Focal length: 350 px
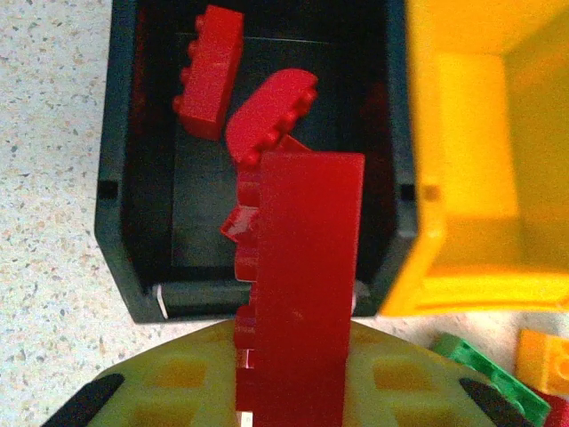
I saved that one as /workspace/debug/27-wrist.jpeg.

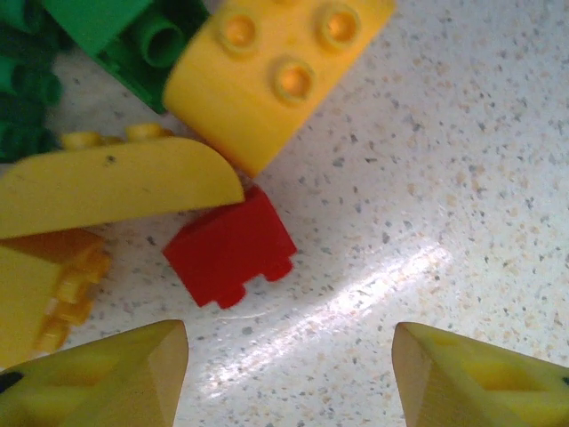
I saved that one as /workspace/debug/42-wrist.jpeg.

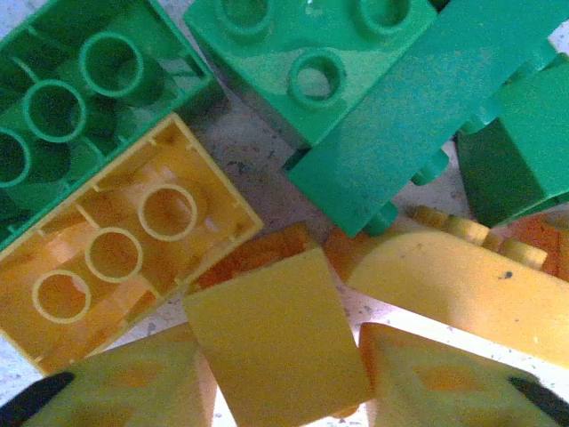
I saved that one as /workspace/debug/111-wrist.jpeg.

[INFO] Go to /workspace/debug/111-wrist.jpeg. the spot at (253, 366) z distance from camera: 6.9 centimeters.
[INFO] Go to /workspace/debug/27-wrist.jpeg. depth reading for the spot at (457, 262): 21.5 centimeters.
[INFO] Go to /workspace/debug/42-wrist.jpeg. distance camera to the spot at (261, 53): 7.9 centimeters.
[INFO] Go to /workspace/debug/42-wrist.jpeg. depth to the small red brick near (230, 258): 9.5 centimeters.
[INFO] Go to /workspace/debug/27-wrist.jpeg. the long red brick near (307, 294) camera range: 7.1 centimeters.
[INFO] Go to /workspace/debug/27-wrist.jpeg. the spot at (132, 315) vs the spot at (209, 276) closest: The spot at (132, 315).
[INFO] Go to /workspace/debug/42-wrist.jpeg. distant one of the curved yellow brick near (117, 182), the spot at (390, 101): The spot at (390, 101).
